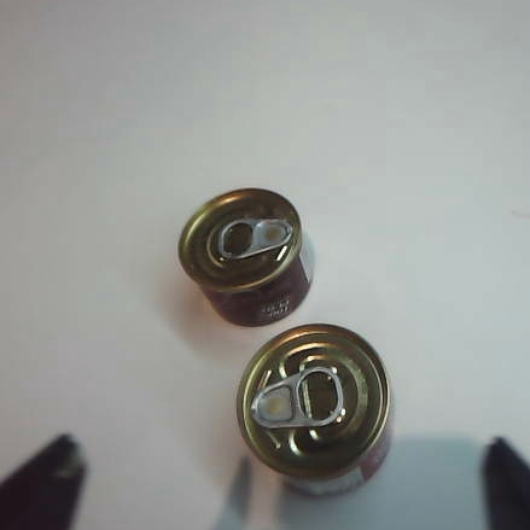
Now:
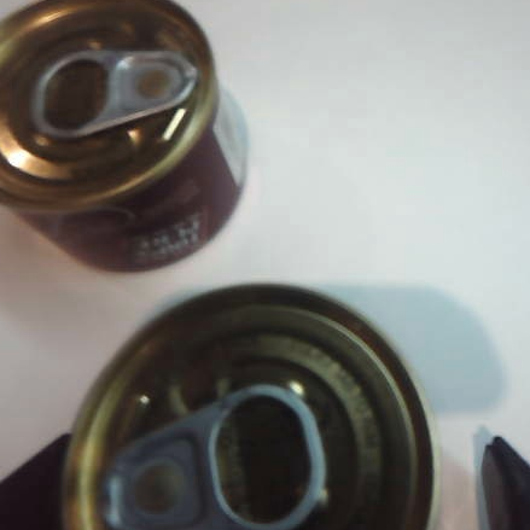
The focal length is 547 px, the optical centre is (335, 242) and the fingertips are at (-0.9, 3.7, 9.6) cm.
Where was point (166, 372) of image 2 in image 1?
[278, 360]
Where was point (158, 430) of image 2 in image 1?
[274, 384]
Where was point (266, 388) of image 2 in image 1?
[320, 368]
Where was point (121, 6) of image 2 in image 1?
[259, 197]
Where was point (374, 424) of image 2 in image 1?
[365, 384]
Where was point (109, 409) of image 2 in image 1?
[254, 374]
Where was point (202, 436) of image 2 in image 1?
[293, 386]
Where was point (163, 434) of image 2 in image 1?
[277, 385]
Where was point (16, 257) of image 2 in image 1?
[195, 318]
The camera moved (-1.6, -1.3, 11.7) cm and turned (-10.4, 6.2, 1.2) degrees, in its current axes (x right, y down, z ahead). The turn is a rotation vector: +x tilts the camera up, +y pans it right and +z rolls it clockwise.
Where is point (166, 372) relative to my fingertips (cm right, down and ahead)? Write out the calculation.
In image 1: (278, 360)
Lens distortion: small
Without the rotation = (278, 360) rotated by (10.4, -6.2, -1.2) degrees = (221, 262)
Shift in y = 262 - 372 = -110 px
Pixels from centre = 262 - 242 = 20 px
Depth = (focal length * move down - pixels from centre * move ahead) / shift = (547 * (-1.3) - 20 * 11.7) / (-110) = (-711.1 - 234) / (-110) = -945.1 / (-110) = 8.6 cm
Right of the camera = (x - centre x) * depth / focal length = (166 - 335) * 8.6 / 547 = -2.7 cm
Down from the camera = (y - centre y) * depth / focal length = (372 - 242) * 8.6 / 547 = 2.0 cm
Offset = (right, down, depth) - fingertips = (-2.7, 2.0, 8.6) - (-0.9, 3.7, 9.6) = (-1.8, -1.7, -1.0) cm
If I closed now, would that point be between the fingertips? no
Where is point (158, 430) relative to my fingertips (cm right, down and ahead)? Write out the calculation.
In image 1: (274, 384)
Lens distortion: small
Without the rotation = (274, 384) rotated by (10.4, -6.2, -1.2) degrees = (218, 285)
Shift in y = 285 - 430 = -145 px
Pixels from centre = 285 - 242 = 43 px
Depth = (focal length * move down - pixels from centre * move ahead) / shift = (547 * (-1.3) - 43 * 11.7) / (-145) = (-711.1 - 503.1) / (-145) = -1214.2 / (-145) = 8.4 cm
Right of the camera = (x - centre x) * depth / focal length = (158 - 335) * 8.4 / 547 = -2.7 cm
Down from the camera = (y - centre y) * depth / focal length = (430 - 242) * 8.4 / 547 = 2.9 cm
Offset = (right, down, depth) - fingertips = (-2.7, 2.9, 8.4) - (-0.9, 3.7, 9.6) = (-1.8, -0.8, -1.2) cm
If I closed now, would that point be between the fingertips? maybe
